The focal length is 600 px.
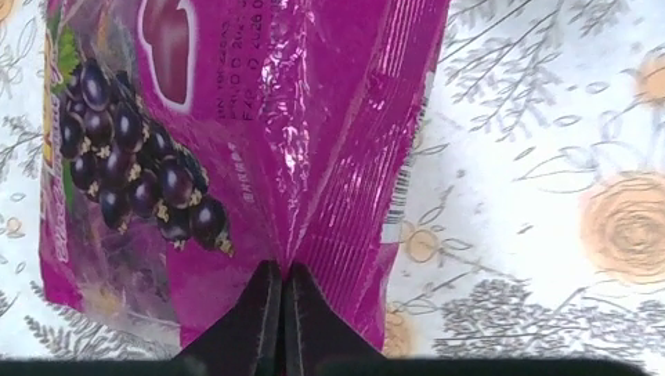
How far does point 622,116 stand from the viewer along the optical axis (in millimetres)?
219

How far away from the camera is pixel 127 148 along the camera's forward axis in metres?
0.171

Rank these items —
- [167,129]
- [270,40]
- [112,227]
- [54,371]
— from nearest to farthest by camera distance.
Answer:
[54,371], [270,40], [167,129], [112,227]

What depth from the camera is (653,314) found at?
21.7 centimetres

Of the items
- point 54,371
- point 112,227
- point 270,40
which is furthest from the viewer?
point 112,227

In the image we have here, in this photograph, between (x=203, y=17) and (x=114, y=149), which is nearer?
(x=203, y=17)

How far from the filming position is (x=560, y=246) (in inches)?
8.84

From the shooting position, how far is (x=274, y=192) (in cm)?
13.4

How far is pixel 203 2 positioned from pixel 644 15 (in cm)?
16.1

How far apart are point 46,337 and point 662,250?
270 mm

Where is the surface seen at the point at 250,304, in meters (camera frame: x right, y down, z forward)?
(-0.015, 0.021, 0.108)

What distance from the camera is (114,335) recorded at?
27.1cm

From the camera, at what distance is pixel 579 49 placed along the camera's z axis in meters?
0.223

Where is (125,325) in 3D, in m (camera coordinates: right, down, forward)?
(-0.068, 0.045, 0.189)

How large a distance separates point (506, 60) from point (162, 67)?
5.31 inches

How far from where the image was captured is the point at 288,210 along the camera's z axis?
134mm

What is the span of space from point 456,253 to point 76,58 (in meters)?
0.154

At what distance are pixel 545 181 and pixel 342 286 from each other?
0.375 feet

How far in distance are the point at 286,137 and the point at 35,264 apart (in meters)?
0.207

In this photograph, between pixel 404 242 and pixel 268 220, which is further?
pixel 404 242

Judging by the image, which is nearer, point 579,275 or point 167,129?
point 167,129

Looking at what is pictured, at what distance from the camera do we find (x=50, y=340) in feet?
0.919

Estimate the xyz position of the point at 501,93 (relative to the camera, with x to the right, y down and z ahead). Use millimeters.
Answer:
(63, -36, 229)
